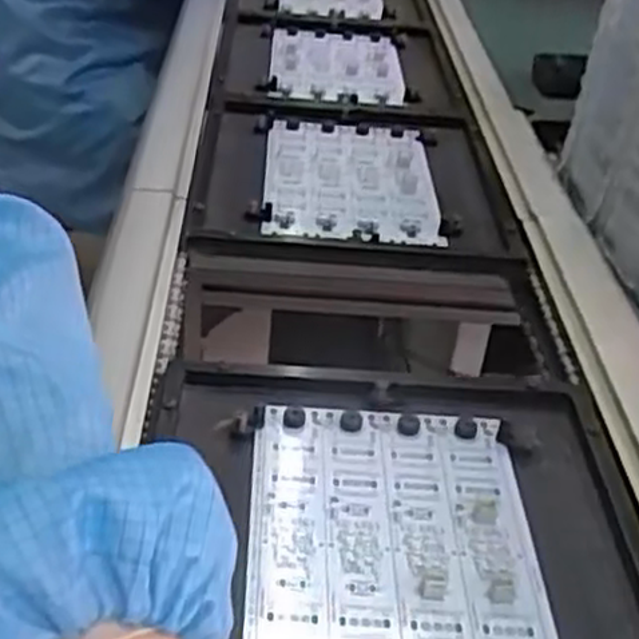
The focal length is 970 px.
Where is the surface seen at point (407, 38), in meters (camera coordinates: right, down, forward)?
(0.096, -0.311, 1.087)

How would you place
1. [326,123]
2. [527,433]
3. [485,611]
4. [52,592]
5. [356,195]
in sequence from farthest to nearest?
[326,123] → [356,195] → [527,433] → [485,611] → [52,592]

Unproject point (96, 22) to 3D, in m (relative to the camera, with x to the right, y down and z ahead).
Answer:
(-0.303, -0.404, 1.314)

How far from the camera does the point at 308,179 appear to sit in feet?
2.551

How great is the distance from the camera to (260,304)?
95.7 centimetres

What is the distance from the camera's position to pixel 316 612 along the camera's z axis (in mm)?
406

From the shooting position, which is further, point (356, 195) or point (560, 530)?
point (356, 195)

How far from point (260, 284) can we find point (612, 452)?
0.490 metres

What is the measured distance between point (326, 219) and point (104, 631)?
0.494 meters

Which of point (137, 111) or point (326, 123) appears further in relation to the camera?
point (137, 111)

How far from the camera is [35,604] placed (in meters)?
0.238

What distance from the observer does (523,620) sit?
1.358 feet

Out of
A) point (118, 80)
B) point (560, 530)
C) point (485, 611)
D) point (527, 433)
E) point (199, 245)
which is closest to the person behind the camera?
point (485, 611)

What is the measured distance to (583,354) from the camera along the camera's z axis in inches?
23.02

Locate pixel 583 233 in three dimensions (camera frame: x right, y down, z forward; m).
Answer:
(0.190, -0.062, 0.713)

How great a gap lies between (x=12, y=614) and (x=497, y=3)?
122.5 cm

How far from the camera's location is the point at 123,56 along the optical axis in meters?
1.338

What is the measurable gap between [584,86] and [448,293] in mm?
249

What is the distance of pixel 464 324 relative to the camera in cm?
98.9

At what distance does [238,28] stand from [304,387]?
0.658m

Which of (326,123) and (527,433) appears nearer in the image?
(527,433)

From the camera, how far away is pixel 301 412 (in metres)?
0.512

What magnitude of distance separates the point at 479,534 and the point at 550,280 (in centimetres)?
26.6
